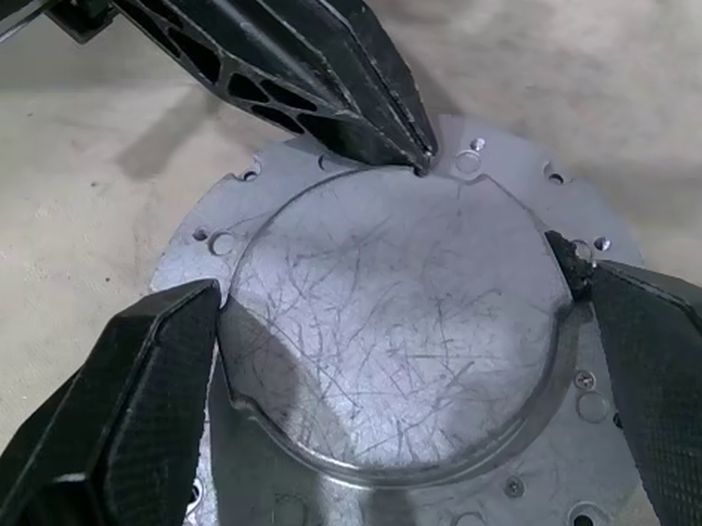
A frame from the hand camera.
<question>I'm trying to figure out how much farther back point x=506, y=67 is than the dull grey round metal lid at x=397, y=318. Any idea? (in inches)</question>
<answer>3.0 inches.</answer>
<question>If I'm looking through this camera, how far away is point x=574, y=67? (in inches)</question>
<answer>6.8 inches.</answer>
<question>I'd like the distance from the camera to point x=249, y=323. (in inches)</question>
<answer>3.9 inches.</answer>
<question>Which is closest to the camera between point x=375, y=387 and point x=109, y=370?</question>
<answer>Point x=109, y=370.</answer>
